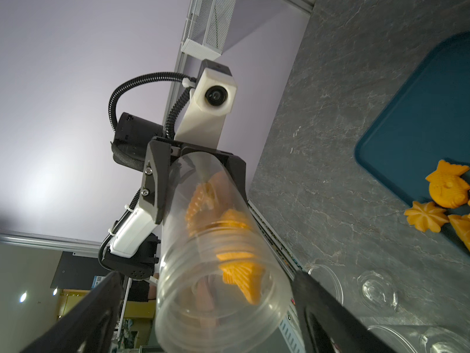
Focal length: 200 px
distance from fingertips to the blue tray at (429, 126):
42.3 cm.
